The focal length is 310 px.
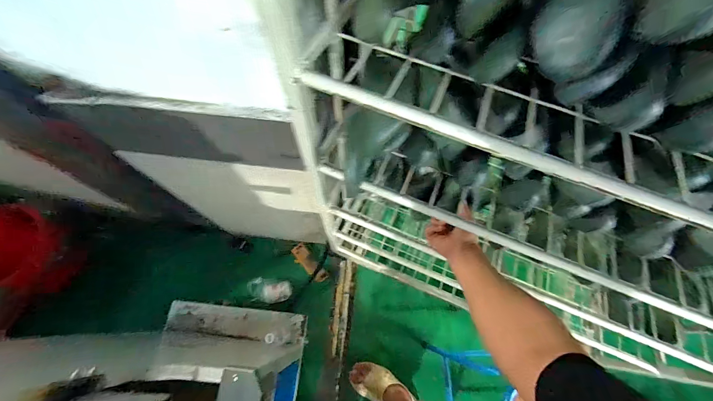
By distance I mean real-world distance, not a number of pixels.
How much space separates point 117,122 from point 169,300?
2.250 ft

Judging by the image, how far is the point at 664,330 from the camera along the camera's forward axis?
0.72 m

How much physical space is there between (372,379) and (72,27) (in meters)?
1.34

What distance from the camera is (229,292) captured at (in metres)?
1.31

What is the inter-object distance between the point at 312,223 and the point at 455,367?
817 millimetres

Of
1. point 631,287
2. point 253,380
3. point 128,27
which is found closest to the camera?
point 631,287

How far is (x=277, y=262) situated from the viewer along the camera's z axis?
1388 millimetres

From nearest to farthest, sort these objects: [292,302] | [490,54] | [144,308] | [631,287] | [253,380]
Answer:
[490,54], [631,287], [253,380], [144,308], [292,302]

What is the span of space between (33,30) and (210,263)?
3.194ft

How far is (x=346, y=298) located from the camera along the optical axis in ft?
4.54

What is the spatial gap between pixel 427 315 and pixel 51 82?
4.294 feet

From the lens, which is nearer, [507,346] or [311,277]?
[507,346]

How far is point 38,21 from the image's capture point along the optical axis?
1.701 feet

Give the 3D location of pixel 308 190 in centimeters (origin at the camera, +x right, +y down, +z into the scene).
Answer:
(-14.6, -3.1, 94.0)

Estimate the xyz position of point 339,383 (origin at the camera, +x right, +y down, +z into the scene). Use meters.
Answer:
(-0.069, 0.757, 1.271)

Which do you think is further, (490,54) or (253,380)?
(253,380)

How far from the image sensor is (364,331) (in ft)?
4.41

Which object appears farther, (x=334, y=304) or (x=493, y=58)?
(x=334, y=304)

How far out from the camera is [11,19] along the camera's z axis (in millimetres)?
485

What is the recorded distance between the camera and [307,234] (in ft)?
4.62

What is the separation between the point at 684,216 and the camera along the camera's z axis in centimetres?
29.1

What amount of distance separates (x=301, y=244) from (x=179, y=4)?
0.97m

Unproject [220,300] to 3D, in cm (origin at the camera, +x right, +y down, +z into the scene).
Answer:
(-56.9, 42.2, 128.8)
